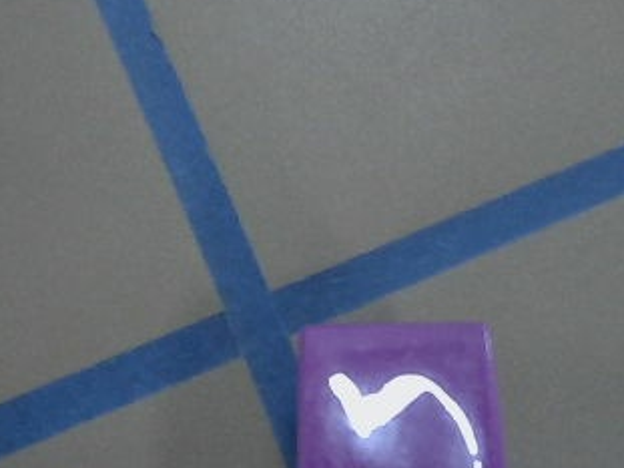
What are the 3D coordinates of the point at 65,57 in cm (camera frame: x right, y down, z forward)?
(-5.3, -3.8, 20.2)

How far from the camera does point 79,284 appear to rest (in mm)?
192

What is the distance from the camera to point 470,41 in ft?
0.668

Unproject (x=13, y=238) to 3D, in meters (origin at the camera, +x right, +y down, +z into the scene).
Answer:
(-0.061, 0.001, 0.194)

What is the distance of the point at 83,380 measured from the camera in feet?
0.617

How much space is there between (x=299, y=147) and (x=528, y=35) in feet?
0.186

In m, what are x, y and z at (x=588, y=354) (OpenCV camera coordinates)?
(0.057, 0.025, 0.190)

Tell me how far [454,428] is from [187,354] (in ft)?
0.203

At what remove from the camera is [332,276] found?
7.59 inches

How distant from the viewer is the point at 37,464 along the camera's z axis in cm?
18.5

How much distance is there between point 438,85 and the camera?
201 mm

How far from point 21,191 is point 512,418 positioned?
0.111 metres

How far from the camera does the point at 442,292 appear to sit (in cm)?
19.2

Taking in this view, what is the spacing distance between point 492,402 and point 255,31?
98 mm

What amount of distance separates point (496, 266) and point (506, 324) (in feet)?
0.040

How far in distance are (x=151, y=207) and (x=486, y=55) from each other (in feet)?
0.261

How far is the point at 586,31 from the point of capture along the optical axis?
0.671ft

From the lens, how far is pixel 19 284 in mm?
192
